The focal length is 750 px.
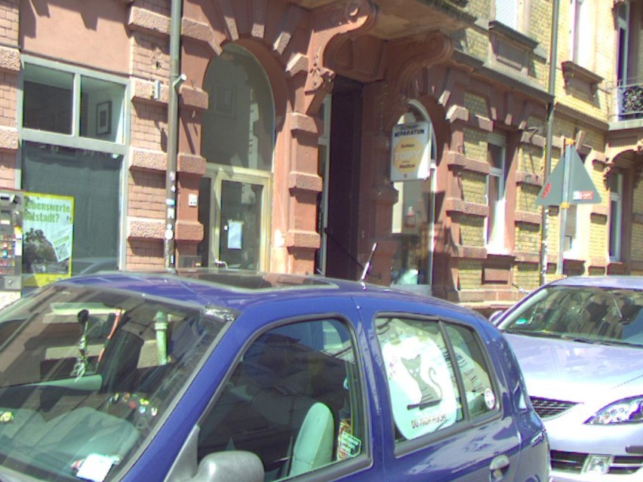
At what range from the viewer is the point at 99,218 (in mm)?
7131

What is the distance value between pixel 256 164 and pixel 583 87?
30.7 feet

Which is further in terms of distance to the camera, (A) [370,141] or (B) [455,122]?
(B) [455,122]

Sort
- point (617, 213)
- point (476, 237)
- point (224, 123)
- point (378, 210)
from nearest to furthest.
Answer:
point (224, 123)
point (378, 210)
point (476, 237)
point (617, 213)

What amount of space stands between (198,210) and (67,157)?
76.0 inches

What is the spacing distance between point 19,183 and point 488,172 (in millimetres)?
10083

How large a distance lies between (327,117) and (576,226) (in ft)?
25.7

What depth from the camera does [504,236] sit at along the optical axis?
47.5 ft

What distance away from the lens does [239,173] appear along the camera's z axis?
896 cm

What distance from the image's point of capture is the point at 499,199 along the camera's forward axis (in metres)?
14.6

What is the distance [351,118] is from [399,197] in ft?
7.62

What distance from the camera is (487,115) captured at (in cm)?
1345

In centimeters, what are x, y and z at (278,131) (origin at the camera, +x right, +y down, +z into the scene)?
(-54, -127, 920)

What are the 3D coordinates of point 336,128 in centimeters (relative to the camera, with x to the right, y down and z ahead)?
(17, -151, 1087)

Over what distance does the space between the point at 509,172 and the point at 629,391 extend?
32.8ft

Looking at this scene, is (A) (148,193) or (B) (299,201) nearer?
(A) (148,193)

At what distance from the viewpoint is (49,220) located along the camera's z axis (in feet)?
22.0

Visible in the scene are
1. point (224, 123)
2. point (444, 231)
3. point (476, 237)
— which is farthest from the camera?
point (476, 237)

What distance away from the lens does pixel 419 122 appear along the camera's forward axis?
10379mm

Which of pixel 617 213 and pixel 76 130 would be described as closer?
pixel 76 130

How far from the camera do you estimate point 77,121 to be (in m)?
7.60

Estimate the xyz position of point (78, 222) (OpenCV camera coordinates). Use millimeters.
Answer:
(-2336, -187, 6978)

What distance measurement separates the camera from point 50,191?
671 cm
